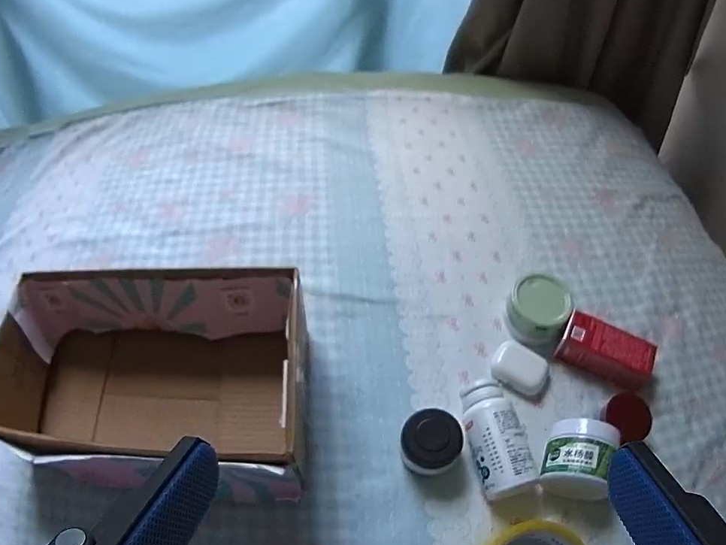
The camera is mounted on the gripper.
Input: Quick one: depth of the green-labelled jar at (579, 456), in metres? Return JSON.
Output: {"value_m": 0.358}
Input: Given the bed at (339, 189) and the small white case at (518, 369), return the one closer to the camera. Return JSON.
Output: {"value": "small white case"}
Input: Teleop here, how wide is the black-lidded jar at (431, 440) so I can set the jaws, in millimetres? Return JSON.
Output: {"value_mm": 54}
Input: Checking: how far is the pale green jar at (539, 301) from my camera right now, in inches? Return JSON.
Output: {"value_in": 18.6}
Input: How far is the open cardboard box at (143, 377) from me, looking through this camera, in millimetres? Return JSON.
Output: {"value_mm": 415}
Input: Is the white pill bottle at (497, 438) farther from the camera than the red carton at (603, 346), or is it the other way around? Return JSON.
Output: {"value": "red carton"}
